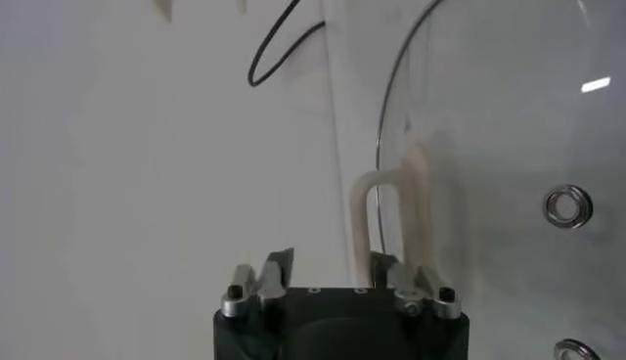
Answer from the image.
The range from the camera to the surface at <324, 110> is 20.9 inches.
The scene depth at the surface at <204, 168> is 19.5 inches.
Seen from the camera, the surface at <375, 26> lies at a depth of 13.7 inches.
From the viewpoint of this photo, the surface at <241, 172> is 19.9 inches away.
The 3D distance between the surface at <28, 123> and the surface at <241, 172> comes to 12.0 inches.
The scene depth at the surface at <28, 123> is 17.8 inches.
Seen from the camera, the surface at <610, 45> lies at a depth of 5.1 inches.
Looking through the camera, the surface at <526, 175> is about 7.0 inches away.
